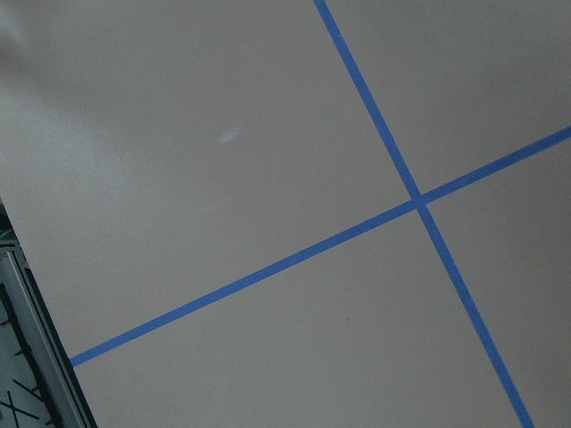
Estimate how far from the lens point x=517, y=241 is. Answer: 396 millimeters
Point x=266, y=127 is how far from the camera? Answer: 424 millimeters
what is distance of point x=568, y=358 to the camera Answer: 390 millimeters
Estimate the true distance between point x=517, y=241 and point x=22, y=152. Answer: 521 millimeters
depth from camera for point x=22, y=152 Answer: 452 millimeters
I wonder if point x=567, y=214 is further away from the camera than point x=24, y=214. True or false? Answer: false
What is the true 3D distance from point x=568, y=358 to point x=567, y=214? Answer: 137 millimeters
